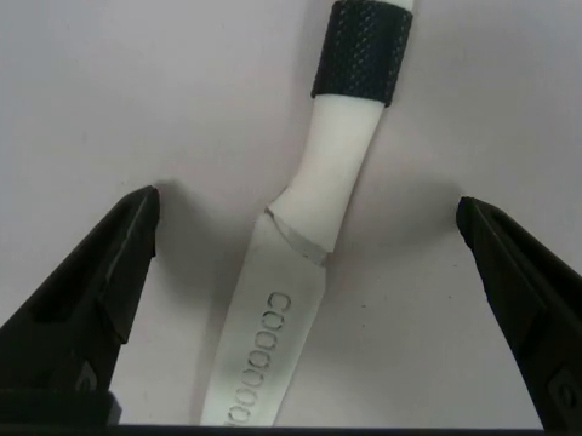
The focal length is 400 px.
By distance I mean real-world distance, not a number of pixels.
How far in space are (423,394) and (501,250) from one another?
0.100 m

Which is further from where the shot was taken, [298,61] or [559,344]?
[298,61]

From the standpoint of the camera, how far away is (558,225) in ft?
0.551

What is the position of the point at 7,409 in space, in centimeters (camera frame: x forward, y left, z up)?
(5.5, 4.0, -2.7)

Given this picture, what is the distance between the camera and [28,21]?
143mm

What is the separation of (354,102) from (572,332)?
9.4 centimetres

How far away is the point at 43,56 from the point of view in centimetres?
14.5

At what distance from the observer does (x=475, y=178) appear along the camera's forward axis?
6.42 inches

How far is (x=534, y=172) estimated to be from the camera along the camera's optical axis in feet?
0.540

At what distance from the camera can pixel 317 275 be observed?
157 mm

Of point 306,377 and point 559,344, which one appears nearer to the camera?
point 559,344

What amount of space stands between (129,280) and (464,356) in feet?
0.474

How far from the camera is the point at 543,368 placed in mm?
86

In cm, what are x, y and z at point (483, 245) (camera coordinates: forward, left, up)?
(11.3, -5.4, -0.8)

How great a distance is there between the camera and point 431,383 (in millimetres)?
174

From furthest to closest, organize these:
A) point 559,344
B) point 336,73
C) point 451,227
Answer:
point 451,227
point 336,73
point 559,344

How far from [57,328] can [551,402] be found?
9.9 cm

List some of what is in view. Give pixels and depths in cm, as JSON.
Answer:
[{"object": "knife", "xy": [323, 212], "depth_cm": 15.0}]
